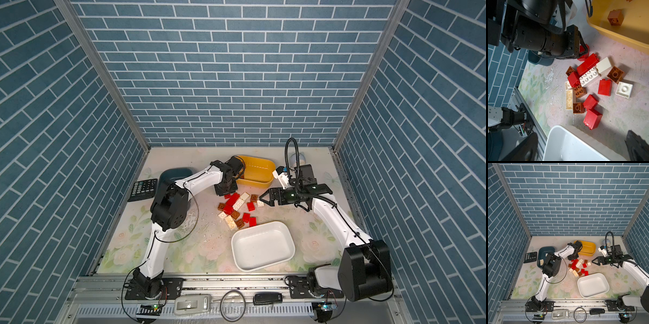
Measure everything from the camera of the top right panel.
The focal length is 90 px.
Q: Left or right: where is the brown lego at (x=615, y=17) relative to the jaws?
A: right
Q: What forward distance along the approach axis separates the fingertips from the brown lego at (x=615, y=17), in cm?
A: 22.8 cm
